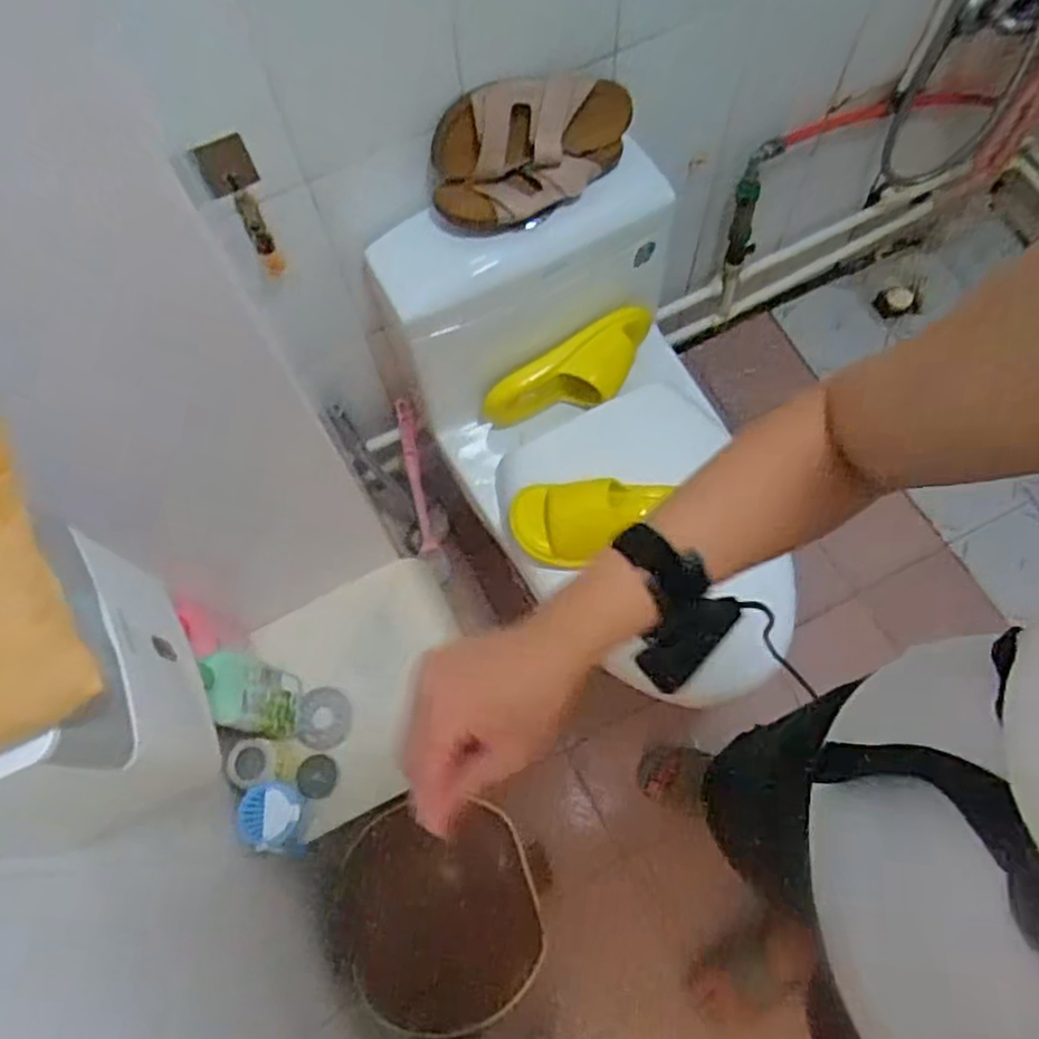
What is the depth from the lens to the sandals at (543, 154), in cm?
93.4
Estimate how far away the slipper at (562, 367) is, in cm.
114.0
